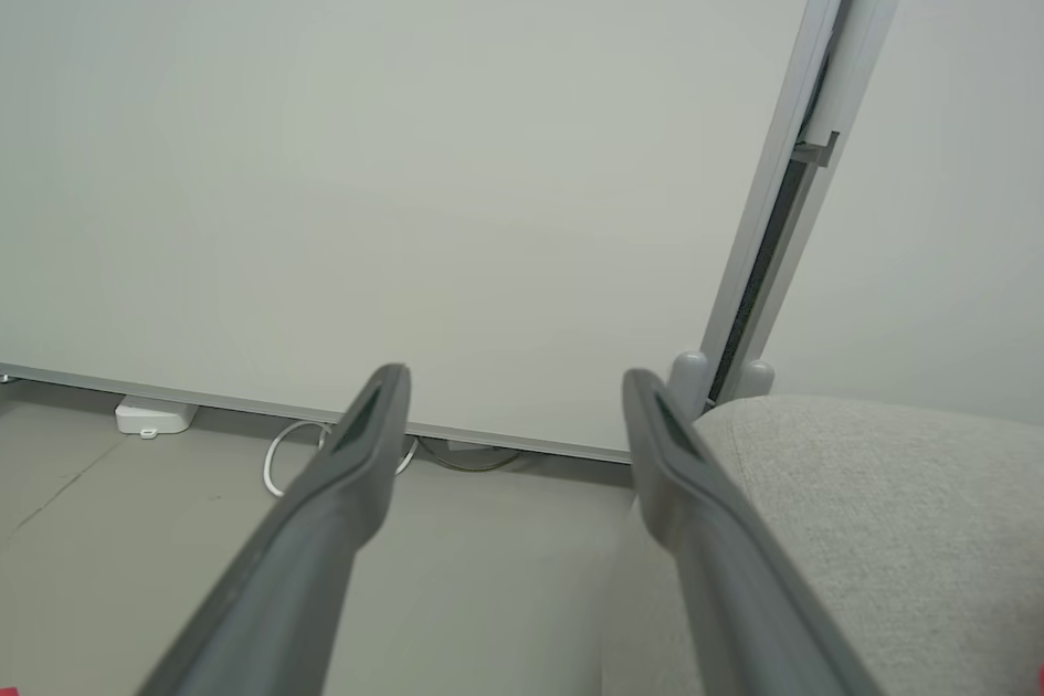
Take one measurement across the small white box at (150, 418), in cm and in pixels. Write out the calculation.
True size ≈ 10.1 cm
Edges: (115, 413), (190, 424)
Apparent size = √((190 − 115)² + (424 − 413)²) = 76 px
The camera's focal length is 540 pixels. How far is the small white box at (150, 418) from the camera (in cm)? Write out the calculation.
Distance = focal length × true size ÷ apparent size = 540 × 10.1 ÷ 76 = 71.8 cm
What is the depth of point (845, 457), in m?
0.305
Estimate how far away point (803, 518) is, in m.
0.272
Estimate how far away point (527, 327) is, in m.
0.648
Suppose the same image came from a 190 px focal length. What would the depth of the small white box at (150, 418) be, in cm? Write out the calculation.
Distance = focal length × true size ÷ apparent size = 190 × 10.1 ÷ 76 = 25.2 cm
